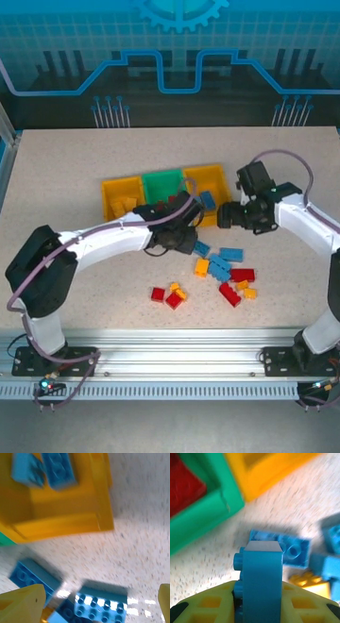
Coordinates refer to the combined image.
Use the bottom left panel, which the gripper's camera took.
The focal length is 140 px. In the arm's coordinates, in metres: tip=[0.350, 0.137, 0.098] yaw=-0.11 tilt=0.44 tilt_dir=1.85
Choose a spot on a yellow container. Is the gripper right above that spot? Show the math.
Yellow container: at (67, 520)
Spot straight below the gripper: (113, 562)
Offset right in the image ≈ -0.042 m
Offset up in the image ≈ 0.051 m
Image right, in the arm's axes = (cos(yaw), sin(yaw)) = (cos(-0.11), sin(-0.11)) = (0.994, -0.110)
Image up, in the arm's axes = (-sin(yaw), cos(yaw)) = (0.110, 0.994)
Move = offset right × image right + offset up × image up = -0.042 × (0.994, -0.110) + 0.051 × (0.110, 0.994) = (-0.036, 0.055) m
New position = tip + move = (0.350, 0.137) + (-0.036, 0.055) = (0.314, 0.192) m
Distance to move = √((-0.036)² + 0.055²) = 0.066 m
Lined up (within 0.02 m)? 0.066 ≥ 0.02, so no
